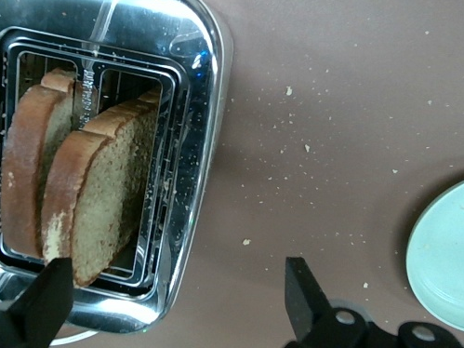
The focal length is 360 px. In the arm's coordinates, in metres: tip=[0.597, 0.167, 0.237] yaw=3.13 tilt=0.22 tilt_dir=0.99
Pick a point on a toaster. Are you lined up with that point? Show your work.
Toaster: pixel (132, 32)
Where the gripper would land: (198, 200)
Gap right in the picture: about -0.034 m
Gap up in the picture: about 0.103 m
Picture right, in the arm's axes = (cos(yaw), sin(yaw)) = (cos(3.13), sin(3.13)) = (-1.000, 0.012)
Picture up, in the arm's axes = (-sin(yaw), cos(yaw)) = (-0.012, -1.000)
Move = gap right * picture right + gap up * picture up = -0.034 * (-1.000, 0.012) + 0.103 * (-0.012, -1.000) = (0.033, -0.103) m
Goal = tip + move = (0.597, 0.167) + (0.033, -0.103) = (0.630, 0.064) m
Length of the move = sqrt(0.033^2 + (-0.103)^2) = 0.108 m
Lined up (within 0.02 m)? 0.108 >= 0.02, so no
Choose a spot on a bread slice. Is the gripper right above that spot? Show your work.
Bread slice: pixel (95, 189)
Where the gripper would land: (198, 200)
Gap right in the picture: about -0.053 m
Gap up in the picture: about 0.018 m
Picture right, in the arm's axes = (cos(yaw), sin(yaw)) = (cos(3.13), sin(3.13)) = (-1.000, 0.012)
Picture up, in the arm's axes = (-sin(yaw), cos(yaw)) = (-0.012, -1.000)
Move = gap right * picture right + gap up * picture up = -0.053 * (-1.000, 0.012) + 0.018 * (-0.012, -1.000) = (0.053, -0.019) m
Goal = tip + move = (0.597, 0.167) + (0.053, -0.019) = (0.650, 0.148) m
Length of the move = sqrt(0.053^2 + (-0.019)^2) = 0.056 m
Lined up (within 0.02 m)? 0.056 >= 0.02, so no
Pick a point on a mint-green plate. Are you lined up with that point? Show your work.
Mint-green plate: pixel (453, 243)
Where the gripper would land: (198, 200)
Gap right in the picture: about 0.259 m
Gap up in the picture: about -0.129 m
Picture right, in the arm's axes = (cos(yaw), sin(yaw)) = (cos(3.13), sin(3.13)) = (-1.000, 0.012)
Picture up, in the arm's axes = (-sin(yaw), cos(yaw)) = (-0.012, -1.000)
Move = gap right * picture right + gap up * picture up = 0.259 * (-1.000, 0.012) + (-0.129) * (-0.012, -1.000) = (-0.257, 0.132) m
Goal = tip + move = (0.597, 0.167) + (-0.257, 0.132) = (0.340, 0.299) m
Length of the move = sqrt((-0.257)^2 + 0.132^2) = 0.289 m
Lined up (within 0.02 m)? 0.289 >= 0.02, so no
